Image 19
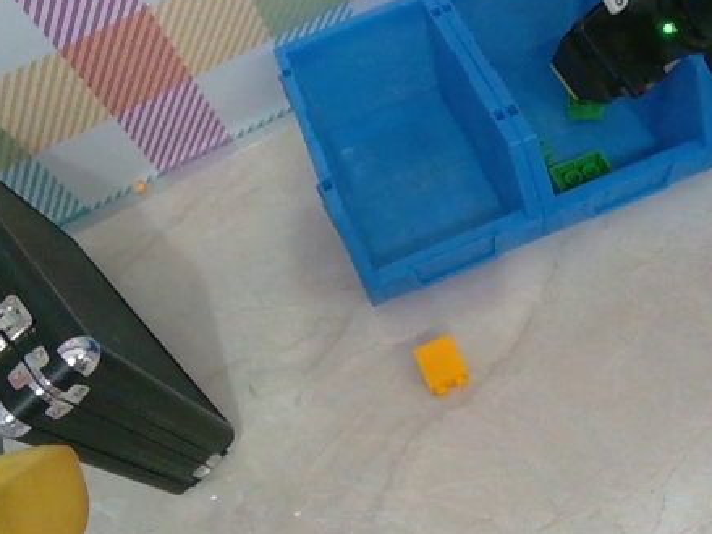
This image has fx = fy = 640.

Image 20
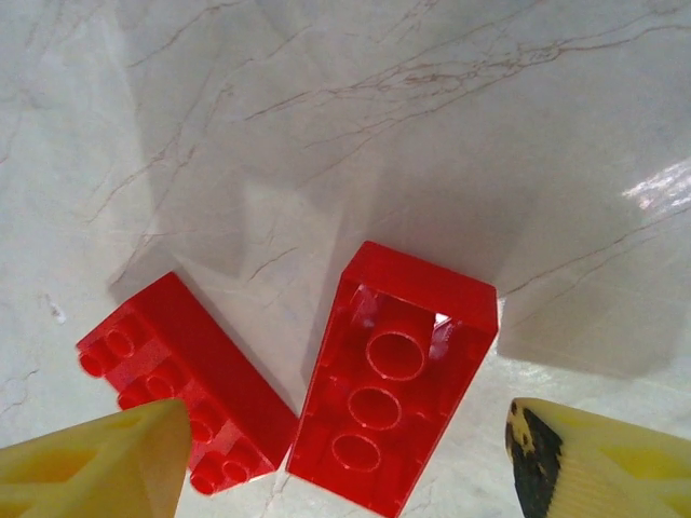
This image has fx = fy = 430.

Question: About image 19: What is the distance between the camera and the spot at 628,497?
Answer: ~17.0 in

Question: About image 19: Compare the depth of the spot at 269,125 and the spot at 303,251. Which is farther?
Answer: the spot at 269,125

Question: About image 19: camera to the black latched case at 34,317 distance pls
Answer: ~14.1 in

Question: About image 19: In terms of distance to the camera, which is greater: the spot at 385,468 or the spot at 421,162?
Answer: the spot at 421,162

